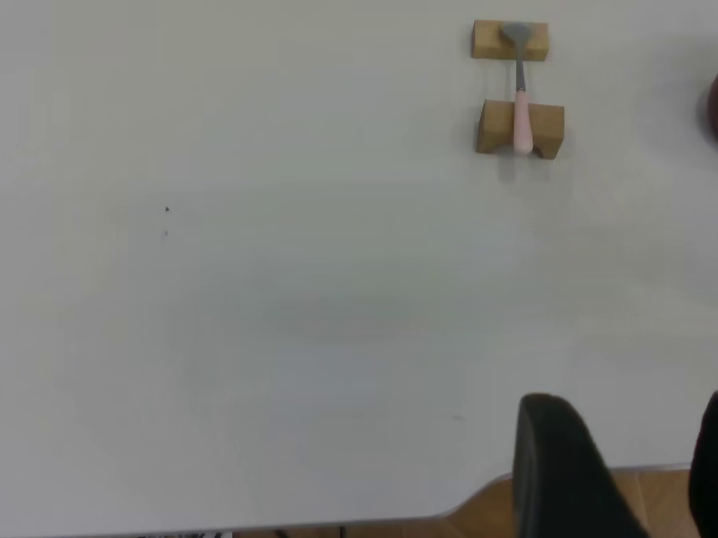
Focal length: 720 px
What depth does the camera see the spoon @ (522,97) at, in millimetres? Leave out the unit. 560
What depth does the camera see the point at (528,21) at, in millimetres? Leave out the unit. 630
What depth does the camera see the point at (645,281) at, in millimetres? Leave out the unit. 516
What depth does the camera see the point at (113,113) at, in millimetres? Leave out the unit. 587
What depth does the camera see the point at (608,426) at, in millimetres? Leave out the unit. 469
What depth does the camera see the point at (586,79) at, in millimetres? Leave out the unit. 599
